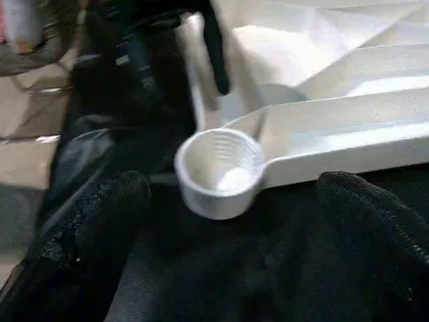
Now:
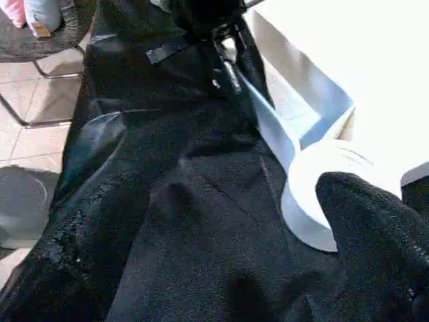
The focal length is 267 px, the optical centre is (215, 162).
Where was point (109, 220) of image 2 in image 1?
on the gripper
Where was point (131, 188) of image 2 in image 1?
on the gripper
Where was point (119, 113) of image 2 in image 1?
[106, 130]
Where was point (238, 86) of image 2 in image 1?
moved
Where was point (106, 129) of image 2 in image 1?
[93, 145]
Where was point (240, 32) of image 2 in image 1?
moved
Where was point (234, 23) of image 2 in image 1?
moved
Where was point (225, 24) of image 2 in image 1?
moved
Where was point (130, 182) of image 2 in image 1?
on the gripper
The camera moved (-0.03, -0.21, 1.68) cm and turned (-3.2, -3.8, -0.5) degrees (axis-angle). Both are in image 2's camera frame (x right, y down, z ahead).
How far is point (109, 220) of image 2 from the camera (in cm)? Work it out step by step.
Same point in image 1: it moves with the camera, so can't triangulate
Depth ≈ 7.2 cm
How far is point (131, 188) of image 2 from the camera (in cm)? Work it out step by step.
Same point in image 1: it moves with the camera, so can't triangulate
Depth ≈ 8.6 cm
